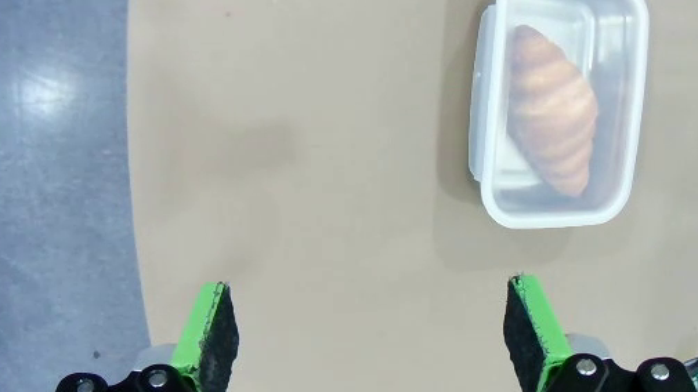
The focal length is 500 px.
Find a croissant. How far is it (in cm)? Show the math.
Location: (554, 108)
Endpoints: (551, 185), (555, 44)
Span in pixels = sqrt((555 - 551)^2 + (185 - 44)^2) = 141 px
Real span: about 12.2 cm
Depth = focal length * real span / span in pixels = 500 * 12.2 / 141 = 43.3 cm
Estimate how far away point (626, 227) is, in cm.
46.2
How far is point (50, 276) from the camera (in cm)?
118.5
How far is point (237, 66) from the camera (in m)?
0.357
